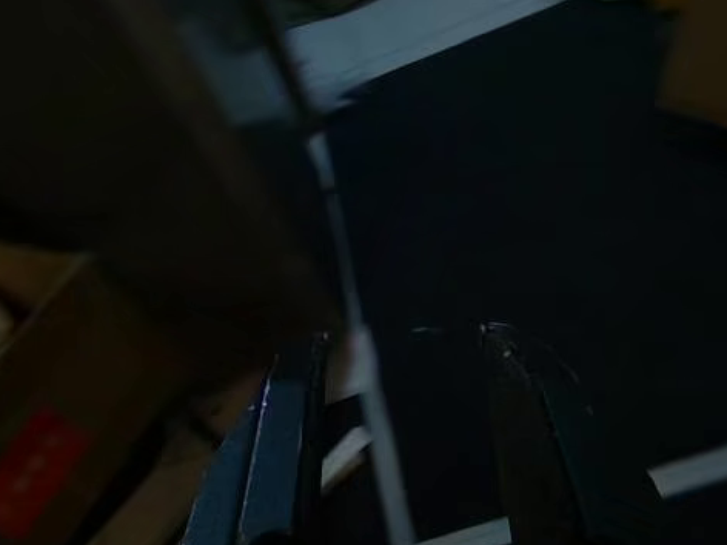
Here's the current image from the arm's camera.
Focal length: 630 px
distance camera to the spot at [390, 381] = 38.9 in.
point-to-point distance the spot at [368, 327]–the spot at [6, 534] = 25.7 in.
the spot at [6, 534] distance from viewpoint = 19.7 in.
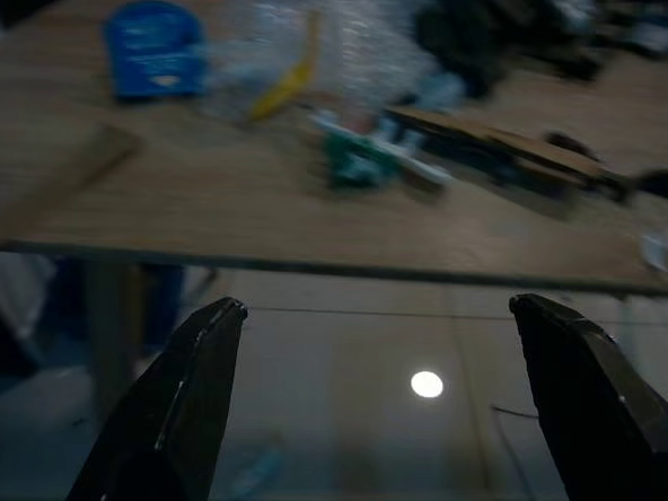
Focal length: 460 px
distance camera to the spot at [334, 495] = 32.4 in.
point-to-point distance the spot at [26, 216]–the spot at [198, 84] = 6.0 in.
the spot at [144, 167] distance from viewpoint = 12.2 in.
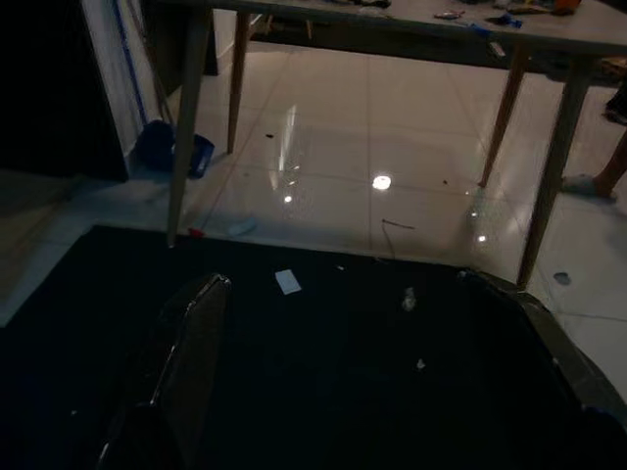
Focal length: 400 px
distance camera to the spot at [126, 150] = 55.9 in.
point-to-point distance the spot at [548, 341]–the spot at [27, 264] = 53.8 in.
the spot at [27, 264] distance from viewpoint = 44.4 in.
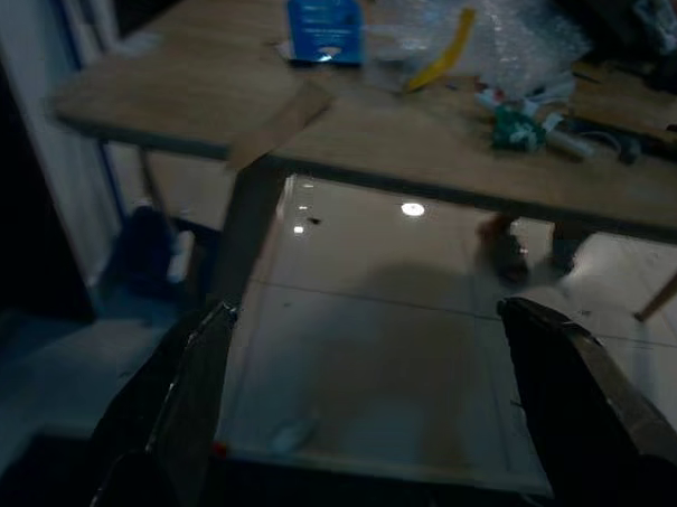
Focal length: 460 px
distance camera to the spot at [148, 78] = 14.3 in.
point-to-point distance the spot at [388, 448]–the spot at [500, 407] = 11.0 in.
the spot at [11, 439] distance from viewpoint = 31.8 in.
